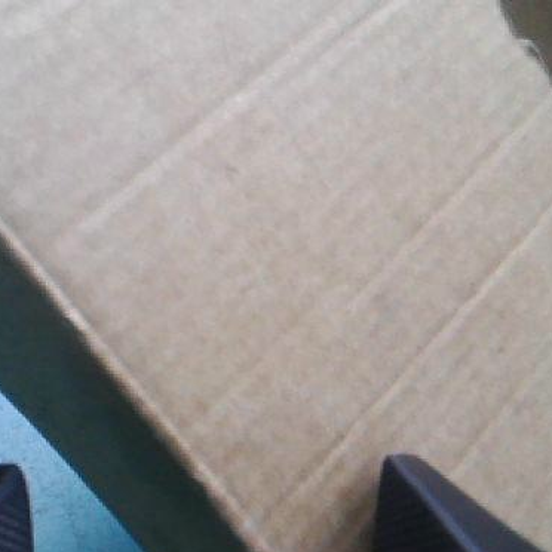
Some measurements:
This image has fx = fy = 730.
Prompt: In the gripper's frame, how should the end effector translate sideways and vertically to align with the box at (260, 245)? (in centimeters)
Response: 0.9 right, then 4.1 up

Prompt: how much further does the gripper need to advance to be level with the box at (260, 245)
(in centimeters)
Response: 1.4

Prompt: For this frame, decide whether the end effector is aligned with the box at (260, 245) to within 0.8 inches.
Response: No

